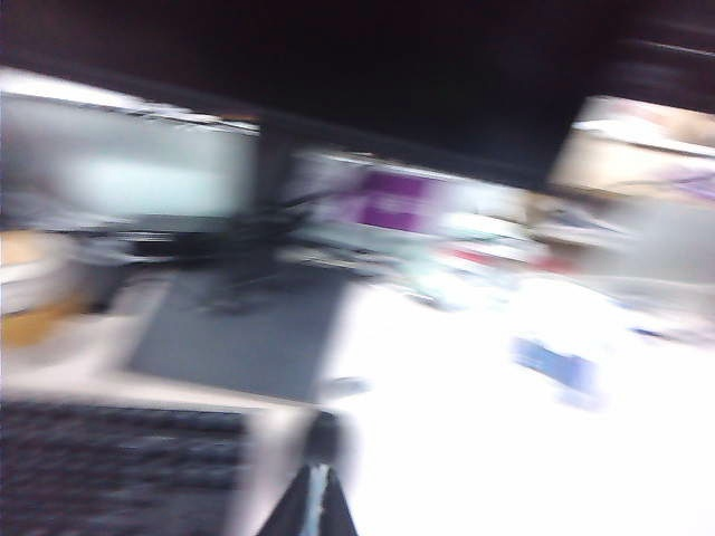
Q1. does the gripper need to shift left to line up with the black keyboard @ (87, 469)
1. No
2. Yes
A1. 2

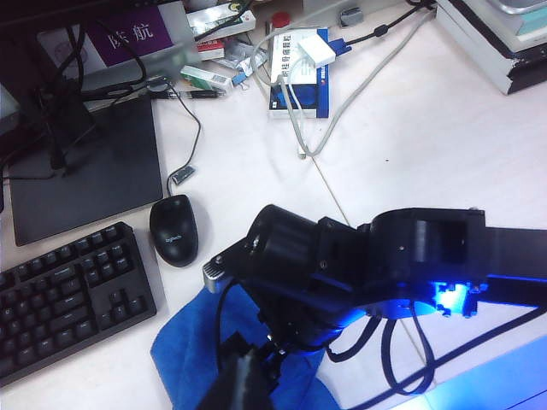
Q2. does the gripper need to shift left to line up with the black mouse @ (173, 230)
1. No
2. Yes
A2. 2

